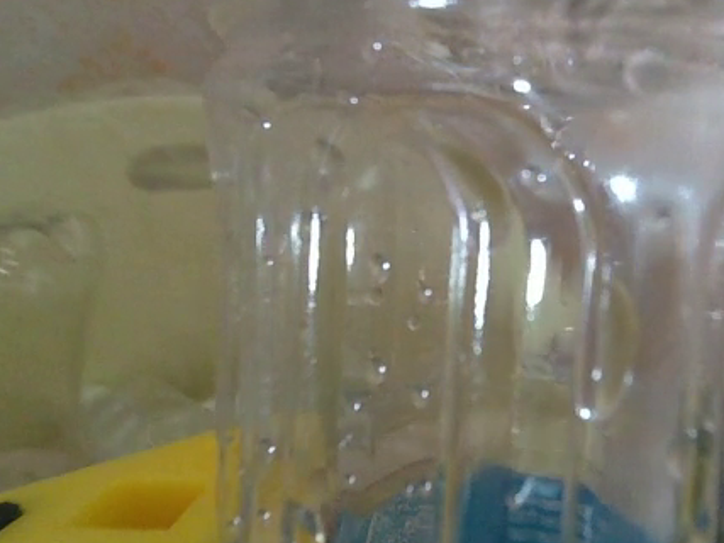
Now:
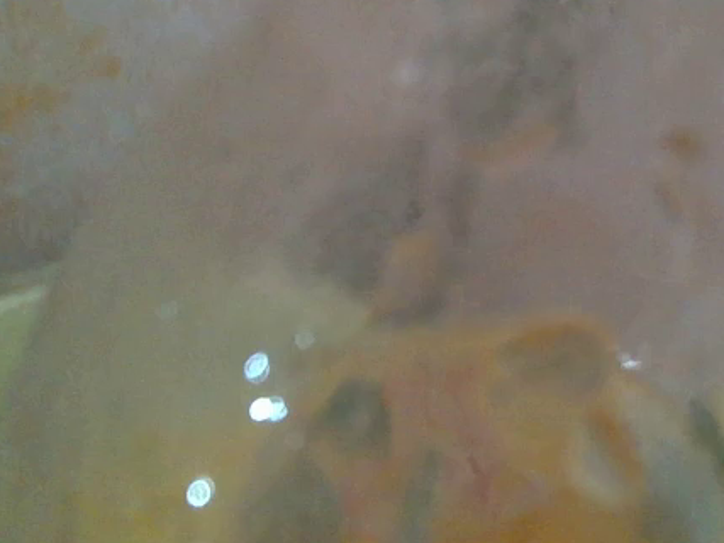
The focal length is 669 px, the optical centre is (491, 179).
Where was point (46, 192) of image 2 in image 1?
[7, 86]
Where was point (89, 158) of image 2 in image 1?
[29, 53]
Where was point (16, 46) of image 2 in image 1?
out of view
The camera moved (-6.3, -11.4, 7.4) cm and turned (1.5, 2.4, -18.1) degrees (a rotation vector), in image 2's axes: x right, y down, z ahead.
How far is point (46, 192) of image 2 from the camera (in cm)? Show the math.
Same point in image 1: (7, 86)
Lens distortion: small
With the camera's turn undone = (7, 86) rotated by (-1.5, -2.4, 18.1) degrees = (19, -53)
Disparity in y = -53 − 192 = -245 px
Pixels from centre = -53 − 179 = -232 px
Depth = (focal length × move down − pixels from centre × move ahead) ÷ disparity = (669 × (-11.4) − (-232) × 7.4) ÷ (-245) = (-7626.6 − (-1716.8)) ÷ (-245) = -5909.8 ÷ (-245) = 24.1 cm
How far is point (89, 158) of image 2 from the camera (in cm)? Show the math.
Same point in image 1: (29, 53)
Lens distortion: small
With the camera's turn undone = (29, 53) rotated by (-1.5, -2.4, 18.1) degrees = (52, -77)
Disparity in y = -77 − 158 = -235 px
Pixels from centre = -77 − 179 = -256 px
Depth = (focal length × move down − pixels from centre × move ahead) ÷ disparity = (669 × (-11.4) − (-256) × 7.4) ÷ (-235) = (-7626.6 − (-1894.4)) ÷ (-235) = -5732.2 ÷ (-235) = 24.4 cm
